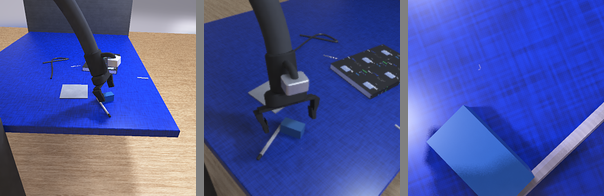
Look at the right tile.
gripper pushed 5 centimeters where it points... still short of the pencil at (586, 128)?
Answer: no
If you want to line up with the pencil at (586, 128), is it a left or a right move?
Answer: right
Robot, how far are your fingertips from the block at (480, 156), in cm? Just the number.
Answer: 1.2
